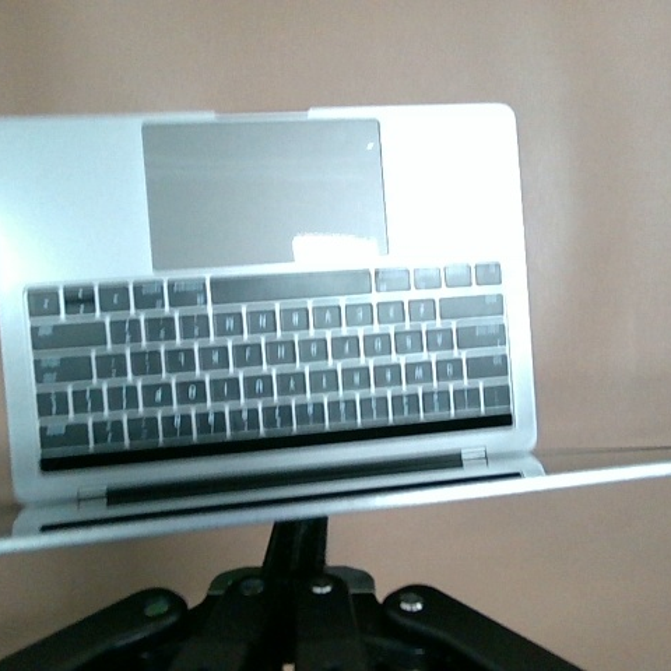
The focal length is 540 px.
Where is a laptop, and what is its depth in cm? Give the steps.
Location: (257, 306)
Edges: (254, 116), (265, 500)
Apparent size = √((265 − 254)² + (500 − 116)²) = 384 px
Physical size ≈ 22.1 cm
Distance from the camera = focal length × physical size / apparent size = 540 × 22.1 / 384 = 31.1 cm
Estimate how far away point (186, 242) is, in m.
0.305
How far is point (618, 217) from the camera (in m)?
0.341
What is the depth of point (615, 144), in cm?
34.0
